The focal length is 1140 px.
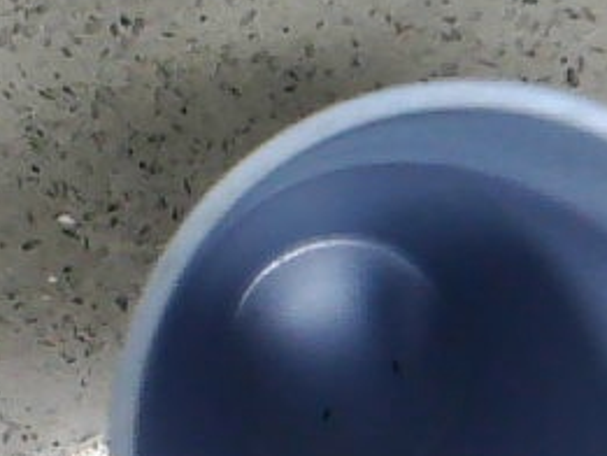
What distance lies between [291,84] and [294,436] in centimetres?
6.9

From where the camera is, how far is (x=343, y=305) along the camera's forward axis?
8.95 inches

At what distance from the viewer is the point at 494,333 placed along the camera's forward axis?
0.21 meters

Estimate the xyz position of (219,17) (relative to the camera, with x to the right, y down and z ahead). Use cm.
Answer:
(-1.7, -4.2, 22.6)

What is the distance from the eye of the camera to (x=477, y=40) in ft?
0.75

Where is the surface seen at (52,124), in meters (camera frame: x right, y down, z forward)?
(-0.050, -0.021, 0.224)

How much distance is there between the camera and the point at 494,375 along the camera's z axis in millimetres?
213

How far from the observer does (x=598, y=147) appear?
0.13 m

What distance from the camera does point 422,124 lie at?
0.14 m

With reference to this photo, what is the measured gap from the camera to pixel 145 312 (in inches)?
4.76

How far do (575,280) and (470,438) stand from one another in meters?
0.06

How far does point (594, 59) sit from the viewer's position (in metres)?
0.23

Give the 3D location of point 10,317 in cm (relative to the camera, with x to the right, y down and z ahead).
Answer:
(-5.7, 1.7, 22.4)

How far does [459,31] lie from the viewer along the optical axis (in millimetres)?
229

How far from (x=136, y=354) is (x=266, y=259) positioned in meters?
0.10

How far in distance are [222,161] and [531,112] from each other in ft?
0.36

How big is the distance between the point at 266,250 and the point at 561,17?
76 millimetres
